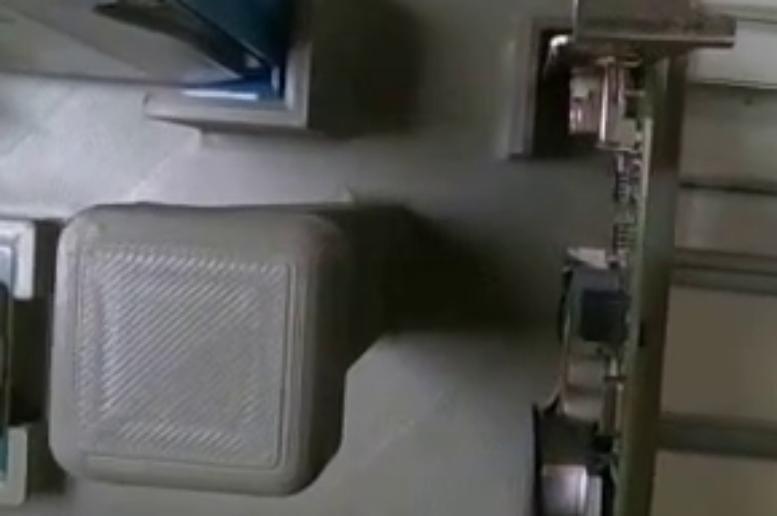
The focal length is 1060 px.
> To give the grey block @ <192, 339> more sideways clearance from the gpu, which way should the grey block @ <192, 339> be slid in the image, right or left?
Left
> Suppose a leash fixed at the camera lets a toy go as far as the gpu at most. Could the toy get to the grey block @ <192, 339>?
Yes
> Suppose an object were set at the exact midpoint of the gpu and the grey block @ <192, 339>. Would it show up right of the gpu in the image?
No
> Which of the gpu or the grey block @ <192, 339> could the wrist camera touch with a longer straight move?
The gpu
